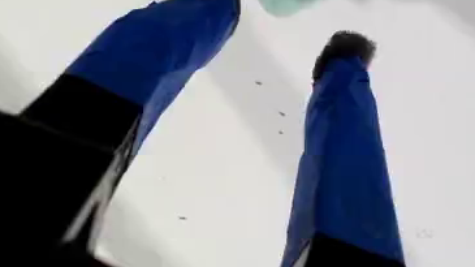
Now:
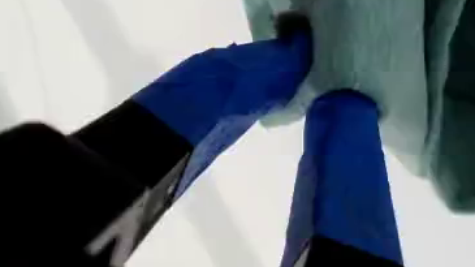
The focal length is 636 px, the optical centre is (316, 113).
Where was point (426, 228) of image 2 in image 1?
out of view
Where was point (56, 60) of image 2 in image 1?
out of view
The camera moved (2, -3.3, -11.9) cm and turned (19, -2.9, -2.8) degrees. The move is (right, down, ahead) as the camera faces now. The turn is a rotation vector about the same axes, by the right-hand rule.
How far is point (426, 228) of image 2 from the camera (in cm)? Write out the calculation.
Match in image 1: out of view, so can't triangulate
Depth by eye ≈ 27.9 cm
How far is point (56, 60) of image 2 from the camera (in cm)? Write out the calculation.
Match in image 1: out of view, so can't triangulate
Depth by eye ≈ 42.0 cm
